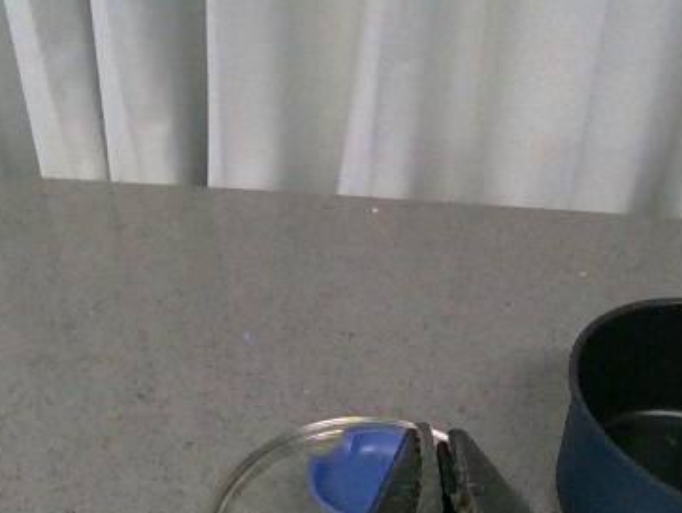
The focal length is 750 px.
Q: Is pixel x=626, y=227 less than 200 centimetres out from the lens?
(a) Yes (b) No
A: a
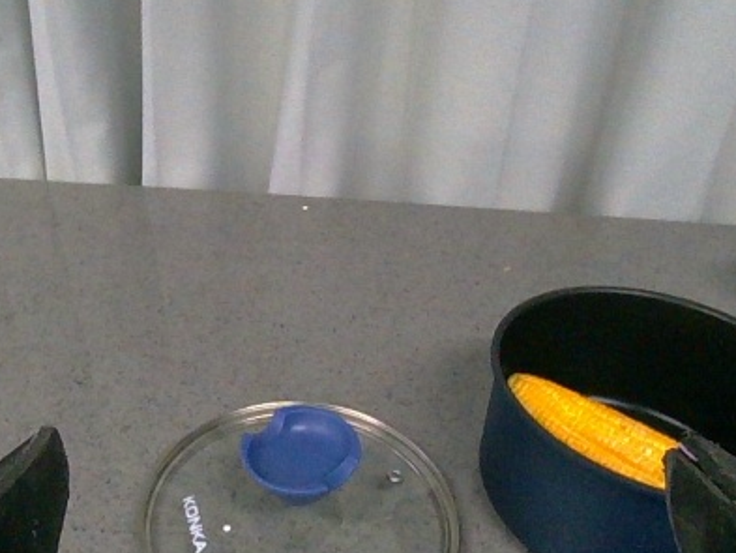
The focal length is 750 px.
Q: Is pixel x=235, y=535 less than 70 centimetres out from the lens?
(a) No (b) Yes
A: b
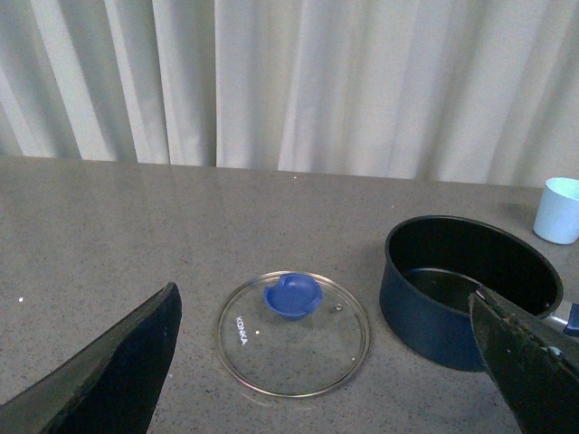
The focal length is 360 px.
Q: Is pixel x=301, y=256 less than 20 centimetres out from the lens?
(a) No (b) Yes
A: a
